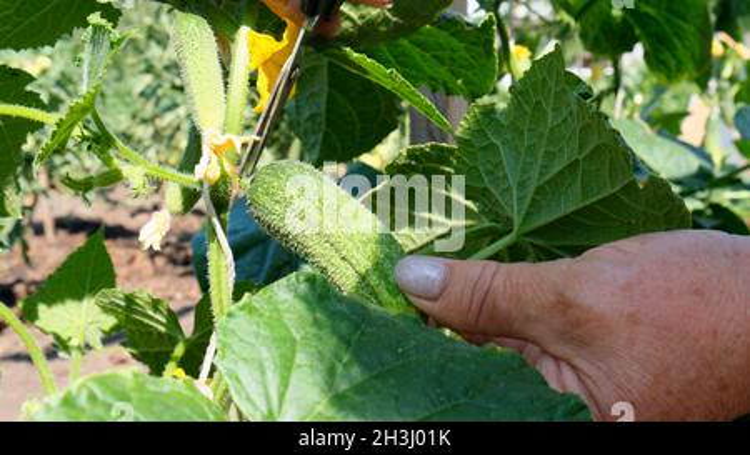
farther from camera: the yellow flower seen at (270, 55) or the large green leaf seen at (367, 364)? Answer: The yellow flower is further away.
